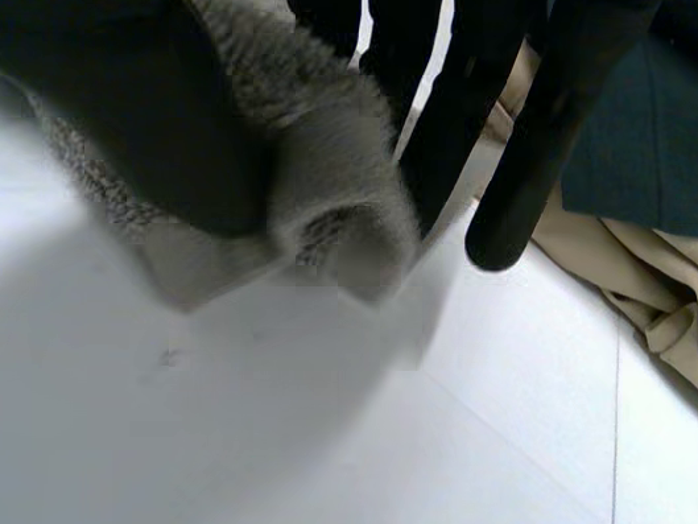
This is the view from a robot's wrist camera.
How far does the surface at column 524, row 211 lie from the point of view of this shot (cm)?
11.9 cm
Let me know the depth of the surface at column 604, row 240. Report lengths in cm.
22.9 cm
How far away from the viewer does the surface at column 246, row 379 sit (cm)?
12.6 cm
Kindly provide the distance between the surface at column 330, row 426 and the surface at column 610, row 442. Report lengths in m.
0.116 m
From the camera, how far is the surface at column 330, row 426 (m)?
0.131 m
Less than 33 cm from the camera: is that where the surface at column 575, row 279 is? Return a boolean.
True
